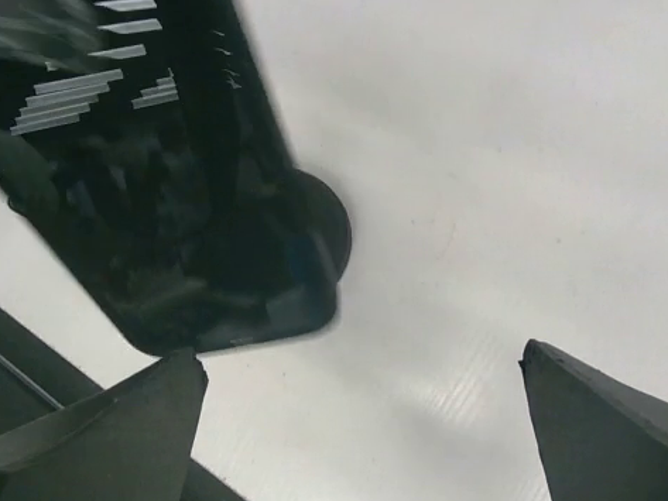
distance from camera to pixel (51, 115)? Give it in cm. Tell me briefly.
The estimated depth of pixel (51, 115) from the camera is 13.7 centimeters.
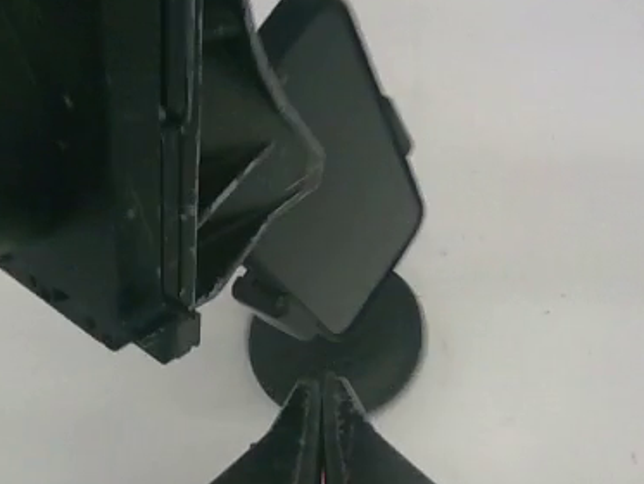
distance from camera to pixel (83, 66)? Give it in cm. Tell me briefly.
The estimated depth of pixel (83, 66) from the camera is 11.6 centimeters.
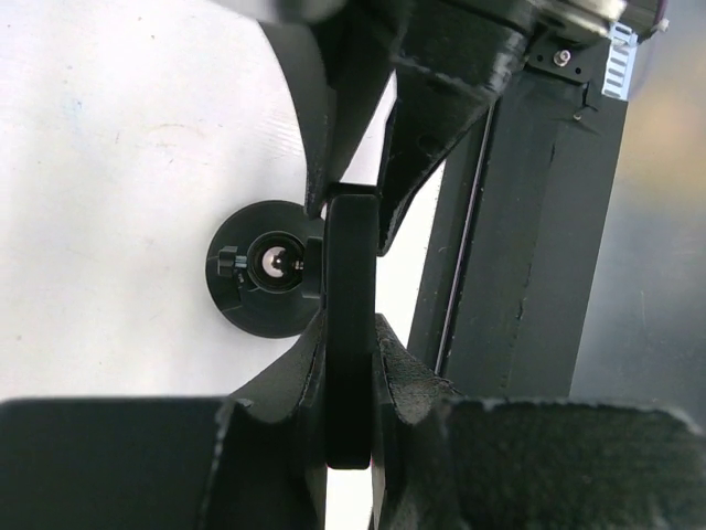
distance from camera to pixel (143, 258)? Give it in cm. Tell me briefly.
The estimated depth of pixel (143, 258) from the camera is 33.9 centimeters.
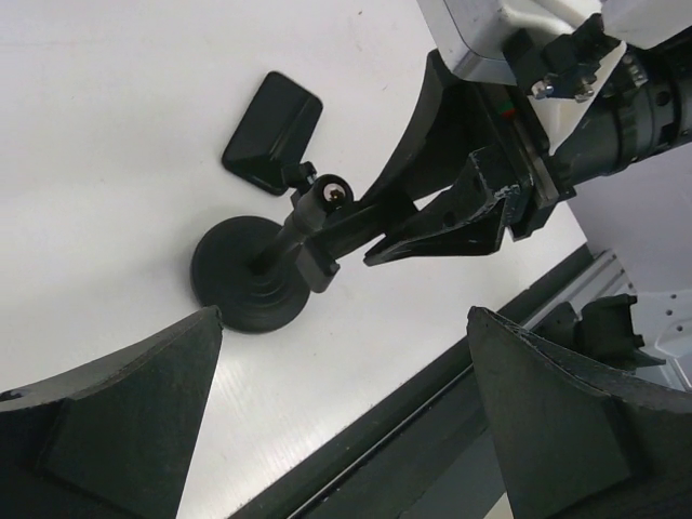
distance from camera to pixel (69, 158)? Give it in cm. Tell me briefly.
The estimated depth of pixel (69, 158) from the camera is 35.9 centimeters.
